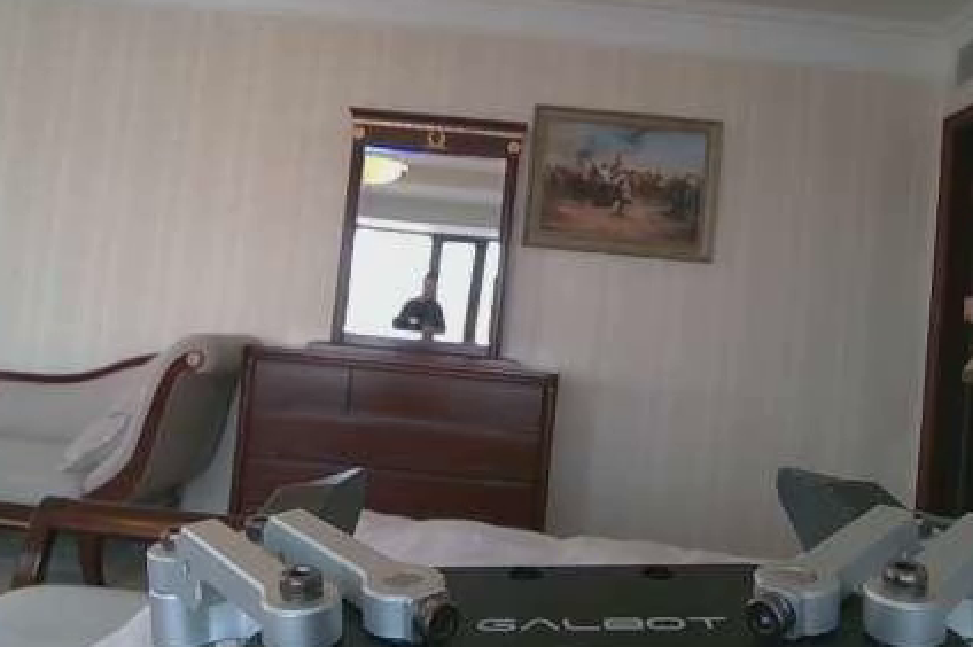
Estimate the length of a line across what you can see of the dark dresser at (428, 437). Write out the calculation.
Actual size ≈ 111.4 cm
Edges: (240, 427), (549, 444)
Size in the image = √((549 − 240)² + (444 − 427)²) = 309 px
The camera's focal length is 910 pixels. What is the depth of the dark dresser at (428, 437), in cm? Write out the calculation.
Depth = focal length × actual size / size in the image = 910 × 111.4 / 309 = 328.1 cm
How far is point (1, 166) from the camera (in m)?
3.728
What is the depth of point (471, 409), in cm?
326.8
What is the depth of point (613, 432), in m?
3.713
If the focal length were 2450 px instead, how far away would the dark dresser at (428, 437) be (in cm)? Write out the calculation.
Depth = focal length × actual size / size in the image = 2450 × 111.4 / 309 = 883.3 cm
